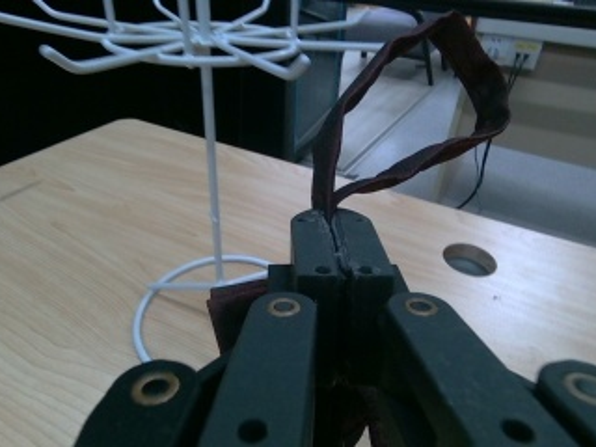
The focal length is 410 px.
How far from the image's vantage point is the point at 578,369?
0.059 m

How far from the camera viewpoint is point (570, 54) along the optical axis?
1.208 meters

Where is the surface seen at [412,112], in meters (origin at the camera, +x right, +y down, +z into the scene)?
(0.725, -0.702, 2.563)

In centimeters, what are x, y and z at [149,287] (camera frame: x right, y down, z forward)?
(-12.1, 5.3, 33.0)

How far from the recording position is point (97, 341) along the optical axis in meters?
0.293

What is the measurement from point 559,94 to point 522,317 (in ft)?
4.069

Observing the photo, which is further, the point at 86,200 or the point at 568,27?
the point at 568,27

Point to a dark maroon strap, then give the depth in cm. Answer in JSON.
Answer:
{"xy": [421, 103], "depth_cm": 269.8}

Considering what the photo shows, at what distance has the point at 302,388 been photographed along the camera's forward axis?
0.054 meters

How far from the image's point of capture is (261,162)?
1.747 ft

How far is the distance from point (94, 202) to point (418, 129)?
2.160m

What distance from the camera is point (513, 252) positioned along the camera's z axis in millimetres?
398

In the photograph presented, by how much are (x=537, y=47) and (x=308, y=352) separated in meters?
1.461

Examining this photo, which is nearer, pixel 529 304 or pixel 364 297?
pixel 364 297

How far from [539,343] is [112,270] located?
0.354m

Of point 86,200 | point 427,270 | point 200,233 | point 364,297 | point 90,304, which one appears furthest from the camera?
point 86,200

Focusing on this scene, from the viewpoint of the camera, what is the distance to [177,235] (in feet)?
1.313

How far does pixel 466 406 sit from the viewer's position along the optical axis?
51 millimetres
